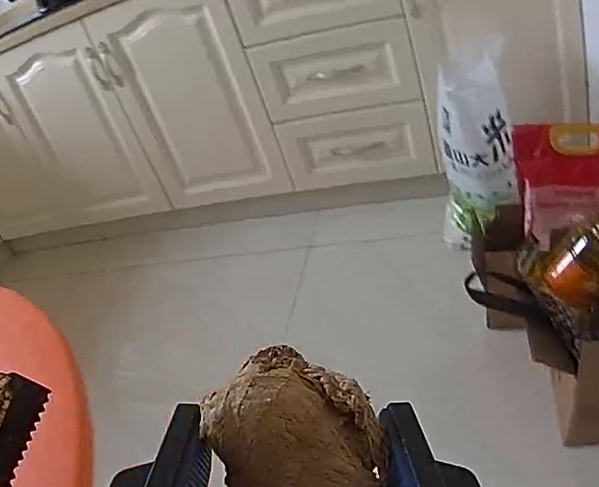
(1) Please tell me the depth of the spot at pixel <432, 33> as seen from the camera. Reply in plain English.
Solution: I'd say 1.31 m.
(2) How far is the spot at pixel <76, 209> from the spot at pixel <58, 263>? Reply in plain English.
Solution: It comes to 0.23 m.
(3) Could you work out the distance between the spot at pixel <489, 46> and the spot at pixel <432, 33>? Reply in plain English.
Solution: Best guess: 0.18 m.
